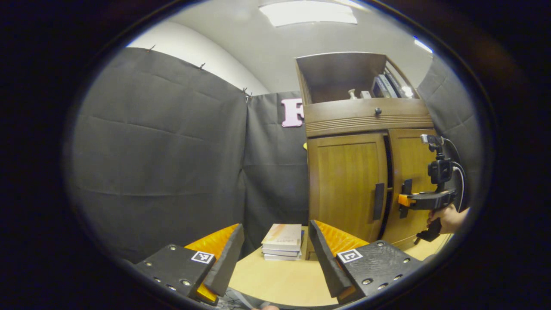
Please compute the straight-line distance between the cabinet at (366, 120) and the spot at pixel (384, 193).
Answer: Straight line: 30.6 centimetres.
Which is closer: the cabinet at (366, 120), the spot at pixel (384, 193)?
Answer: The spot at pixel (384, 193) is closest.
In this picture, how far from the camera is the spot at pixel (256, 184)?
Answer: Approximately 110.7 centimetres.
